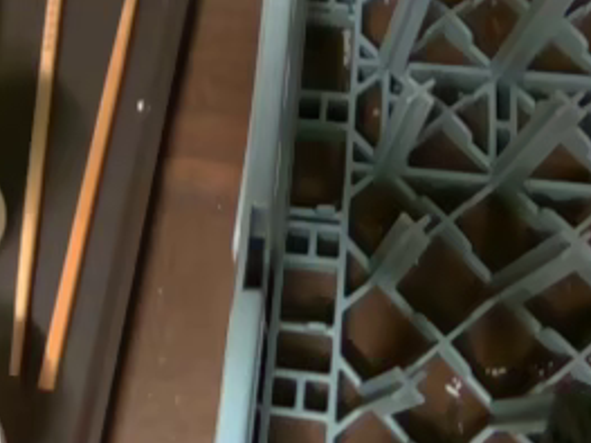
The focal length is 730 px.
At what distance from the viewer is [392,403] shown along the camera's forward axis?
0.263 metres

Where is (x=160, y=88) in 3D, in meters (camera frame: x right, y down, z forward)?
(-0.069, -0.068, 0.367)

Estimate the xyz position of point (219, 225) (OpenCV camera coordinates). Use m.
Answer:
(-0.038, 0.002, 0.354)

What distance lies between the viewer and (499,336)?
0.341m

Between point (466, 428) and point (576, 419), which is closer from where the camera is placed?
point (576, 419)

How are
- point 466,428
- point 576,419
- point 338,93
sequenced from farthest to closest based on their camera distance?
point 338,93
point 466,428
point 576,419

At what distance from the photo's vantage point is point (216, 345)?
0.338 m

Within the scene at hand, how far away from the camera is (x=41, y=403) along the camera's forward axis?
12.62 inches

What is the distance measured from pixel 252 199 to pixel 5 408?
161mm

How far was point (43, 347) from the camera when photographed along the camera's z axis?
0.328 m

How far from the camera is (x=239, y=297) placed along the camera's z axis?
245 millimetres

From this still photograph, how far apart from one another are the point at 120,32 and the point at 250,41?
0.069 metres

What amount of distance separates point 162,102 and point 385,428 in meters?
0.185

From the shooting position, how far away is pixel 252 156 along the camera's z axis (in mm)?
262

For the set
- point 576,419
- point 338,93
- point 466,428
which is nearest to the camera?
point 576,419

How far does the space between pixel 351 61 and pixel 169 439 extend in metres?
0.199

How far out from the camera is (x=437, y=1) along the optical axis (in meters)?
0.369

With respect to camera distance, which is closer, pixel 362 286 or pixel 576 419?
pixel 576 419

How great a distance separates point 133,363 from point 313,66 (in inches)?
6.69

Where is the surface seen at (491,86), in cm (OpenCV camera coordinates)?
(9.1, -6.5, 36.6)

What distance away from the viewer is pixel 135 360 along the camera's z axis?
0.333 meters

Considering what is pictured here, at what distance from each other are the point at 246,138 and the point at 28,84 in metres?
0.119
